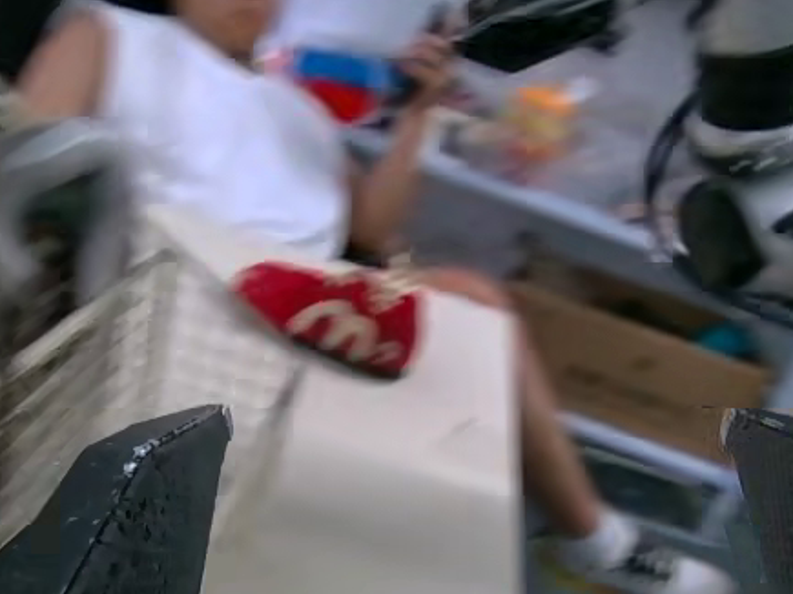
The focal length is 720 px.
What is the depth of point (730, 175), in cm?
36.6
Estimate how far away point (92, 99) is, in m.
1.01
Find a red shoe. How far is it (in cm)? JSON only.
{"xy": [356, 316], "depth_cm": 57.8}
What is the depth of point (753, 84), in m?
0.33
